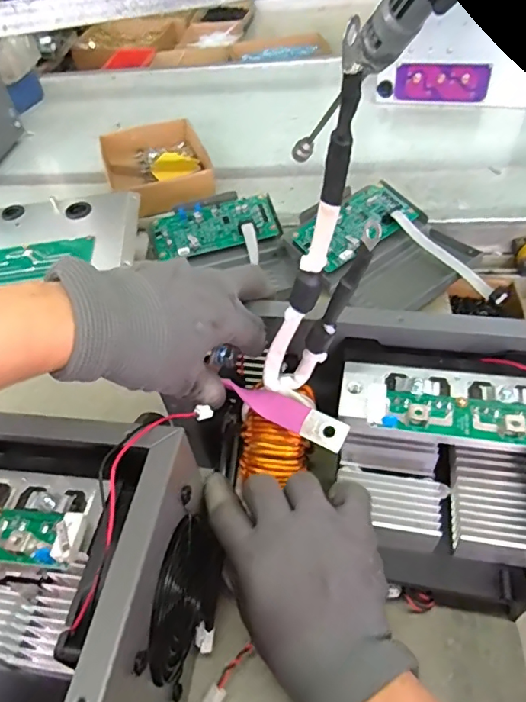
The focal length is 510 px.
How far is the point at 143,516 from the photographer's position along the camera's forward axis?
0.246 m

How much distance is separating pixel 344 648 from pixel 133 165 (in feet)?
2.298

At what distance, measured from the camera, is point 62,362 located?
0.244 m

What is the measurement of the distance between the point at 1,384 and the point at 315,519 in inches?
7.08

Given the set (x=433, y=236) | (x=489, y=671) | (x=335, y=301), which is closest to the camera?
(x=335, y=301)

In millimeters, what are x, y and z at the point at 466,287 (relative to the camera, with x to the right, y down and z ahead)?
(213, -66, 529)

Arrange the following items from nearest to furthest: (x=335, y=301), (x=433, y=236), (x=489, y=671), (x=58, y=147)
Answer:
(x=335, y=301) → (x=489, y=671) → (x=433, y=236) → (x=58, y=147)

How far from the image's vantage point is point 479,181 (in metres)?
0.662

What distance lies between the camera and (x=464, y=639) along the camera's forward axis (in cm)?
32.9

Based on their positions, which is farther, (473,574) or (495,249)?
(495,249)

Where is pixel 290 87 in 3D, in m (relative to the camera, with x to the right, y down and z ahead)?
(0.050, -0.473, 0.910)

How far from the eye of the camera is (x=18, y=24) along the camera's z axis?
49.3 cm

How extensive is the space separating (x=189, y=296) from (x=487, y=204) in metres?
0.498

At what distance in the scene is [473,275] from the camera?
1.715 feet

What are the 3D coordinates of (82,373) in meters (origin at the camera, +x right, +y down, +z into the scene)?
(-0.090, 0.011, 0.252)

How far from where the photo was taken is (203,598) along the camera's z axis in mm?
324

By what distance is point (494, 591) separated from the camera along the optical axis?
311 millimetres

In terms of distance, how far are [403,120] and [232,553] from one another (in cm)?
78.1

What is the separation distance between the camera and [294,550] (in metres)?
0.277

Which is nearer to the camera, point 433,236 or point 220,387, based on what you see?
point 220,387

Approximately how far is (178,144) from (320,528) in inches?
26.23

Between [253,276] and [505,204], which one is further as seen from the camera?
[505,204]

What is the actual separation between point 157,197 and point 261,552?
1.657 ft
